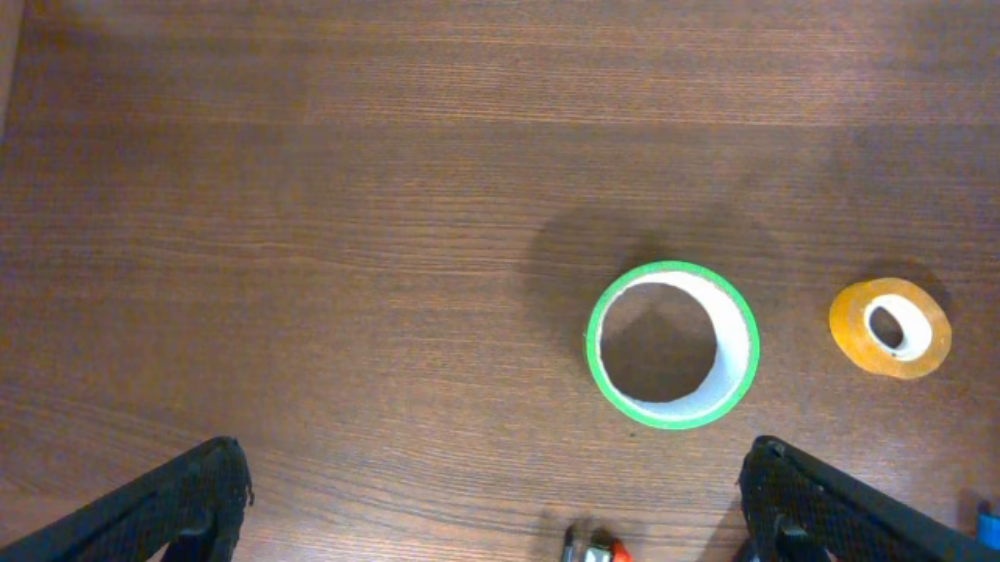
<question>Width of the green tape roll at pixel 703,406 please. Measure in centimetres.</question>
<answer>about 8.9cm</answer>
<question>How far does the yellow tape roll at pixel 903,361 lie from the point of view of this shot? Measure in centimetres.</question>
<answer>about 28.3cm</answer>
